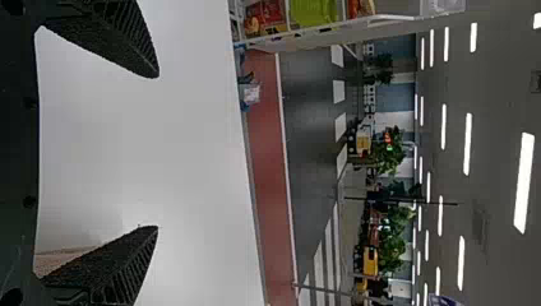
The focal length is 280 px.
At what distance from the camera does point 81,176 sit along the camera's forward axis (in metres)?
0.283

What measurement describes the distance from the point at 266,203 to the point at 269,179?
0.920 ft

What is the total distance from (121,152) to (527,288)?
492.2cm

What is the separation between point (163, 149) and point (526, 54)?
460.9cm

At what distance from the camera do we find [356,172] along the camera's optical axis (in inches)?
389.07

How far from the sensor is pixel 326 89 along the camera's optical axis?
5853 mm

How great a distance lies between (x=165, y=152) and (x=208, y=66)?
0.179m

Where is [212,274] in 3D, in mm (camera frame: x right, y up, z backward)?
(-103, -219, -489)

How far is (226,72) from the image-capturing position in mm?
530

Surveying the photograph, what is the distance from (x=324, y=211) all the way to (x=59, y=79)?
5.494 metres

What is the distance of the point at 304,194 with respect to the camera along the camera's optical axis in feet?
13.799

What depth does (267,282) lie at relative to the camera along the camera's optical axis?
3.103 m

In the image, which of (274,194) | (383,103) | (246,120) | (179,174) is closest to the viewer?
(179,174)

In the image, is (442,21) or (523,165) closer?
(442,21)

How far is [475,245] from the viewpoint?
528.0 centimetres

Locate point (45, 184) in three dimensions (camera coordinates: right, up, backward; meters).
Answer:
(-0.209, -0.030, -0.254)

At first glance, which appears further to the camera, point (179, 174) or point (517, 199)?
point (517, 199)

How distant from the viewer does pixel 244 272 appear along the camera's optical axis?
1.938 ft

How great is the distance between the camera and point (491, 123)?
447.1cm

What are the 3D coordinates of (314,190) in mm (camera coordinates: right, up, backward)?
(752, -667, -4748)

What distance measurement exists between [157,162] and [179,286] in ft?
0.634

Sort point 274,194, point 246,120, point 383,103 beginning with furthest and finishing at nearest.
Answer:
point 383,103 → point 274,194 → point 246,120

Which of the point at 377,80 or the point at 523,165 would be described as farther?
the point at 377,80
